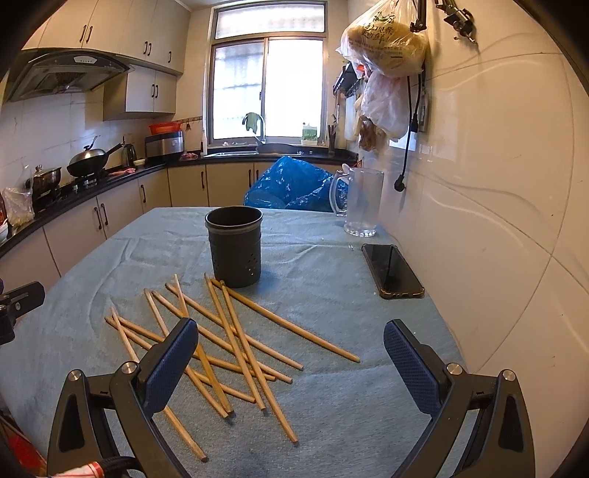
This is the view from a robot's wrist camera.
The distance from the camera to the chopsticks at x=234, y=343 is 220 millimetres.
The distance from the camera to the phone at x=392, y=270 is 361 millimetres.
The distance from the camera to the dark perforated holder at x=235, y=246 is 290 millimetres.
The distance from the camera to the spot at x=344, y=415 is 161 millimetres.
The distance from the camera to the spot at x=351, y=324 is 267 millimetres.
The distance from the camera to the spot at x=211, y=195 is 1578 millimetres.
